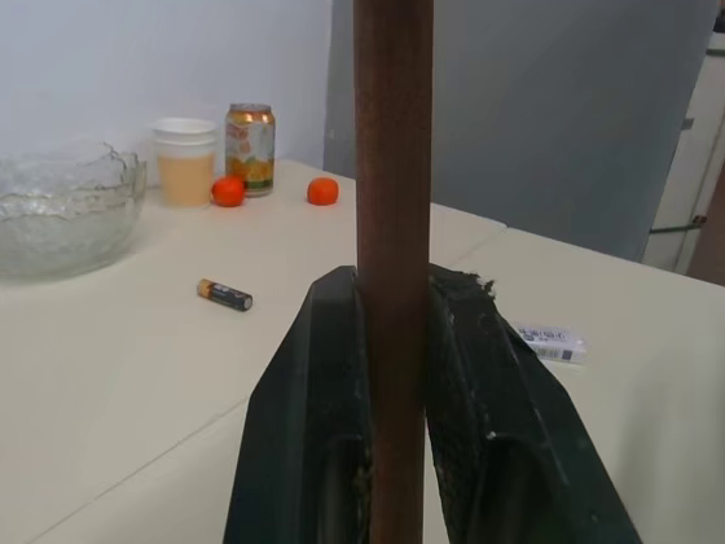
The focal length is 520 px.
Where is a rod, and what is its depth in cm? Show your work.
Location: (394, 156)
Endpoints: (356, 233), (429, 233)
Span in pixels = 429 - 356 = 73 px
Actual span ≈ 1.1 cm
Depth = focal length * actual span / span in pixels = 520 * 1.1 / 73 = 7.8 cm
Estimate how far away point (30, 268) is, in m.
0.414
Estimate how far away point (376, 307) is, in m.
0.082
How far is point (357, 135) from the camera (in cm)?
7.9
